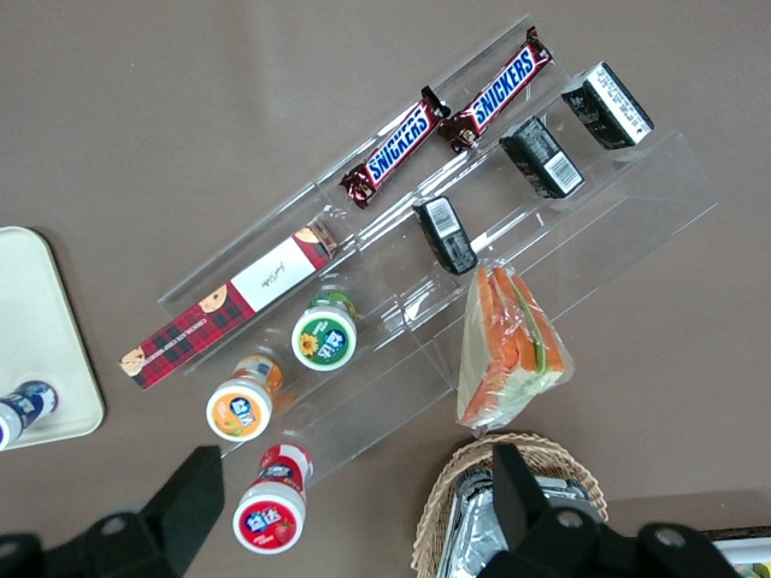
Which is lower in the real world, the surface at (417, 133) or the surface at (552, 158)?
the surface at (417, 133)

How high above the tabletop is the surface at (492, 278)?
around 15.8cm

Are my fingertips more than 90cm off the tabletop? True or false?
false

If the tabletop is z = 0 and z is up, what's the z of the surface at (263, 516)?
around 23.1cm

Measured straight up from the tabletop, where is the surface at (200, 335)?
around 10.8cm

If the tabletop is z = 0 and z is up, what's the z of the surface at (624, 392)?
around 0.0cm

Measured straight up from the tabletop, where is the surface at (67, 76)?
around 0.0cm

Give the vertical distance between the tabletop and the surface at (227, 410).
around 16.8cm

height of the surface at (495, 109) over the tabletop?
around 4.7cm

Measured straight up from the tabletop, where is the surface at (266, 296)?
around 10.8cm

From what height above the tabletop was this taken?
around 55.0cm

